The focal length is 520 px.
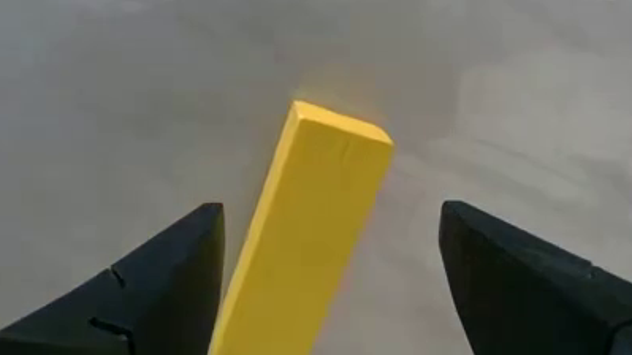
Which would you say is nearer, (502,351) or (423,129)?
(502,351)

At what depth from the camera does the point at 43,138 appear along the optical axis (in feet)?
0.429

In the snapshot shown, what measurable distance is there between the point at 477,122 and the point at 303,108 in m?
0.051

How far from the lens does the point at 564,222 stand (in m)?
0.156

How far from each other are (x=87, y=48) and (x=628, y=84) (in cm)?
14.2

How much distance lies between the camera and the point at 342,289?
0.158m

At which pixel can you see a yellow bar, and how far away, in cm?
[303, 241], 12.4 cm

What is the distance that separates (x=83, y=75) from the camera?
125 millimetres

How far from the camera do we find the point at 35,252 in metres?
0.144

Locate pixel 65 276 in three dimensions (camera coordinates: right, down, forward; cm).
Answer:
(-7.3, 2.9, 14.8)

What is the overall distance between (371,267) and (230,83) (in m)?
0.069

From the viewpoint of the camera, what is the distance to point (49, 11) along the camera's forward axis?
0.387 ft

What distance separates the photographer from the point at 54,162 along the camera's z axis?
0.134m

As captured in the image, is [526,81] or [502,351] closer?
[502,351]

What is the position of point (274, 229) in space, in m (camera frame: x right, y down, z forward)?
(-0.010, 0.012, 0.122)

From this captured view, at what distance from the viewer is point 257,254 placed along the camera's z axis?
0.124 m

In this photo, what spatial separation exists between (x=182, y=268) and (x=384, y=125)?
7.8 cm
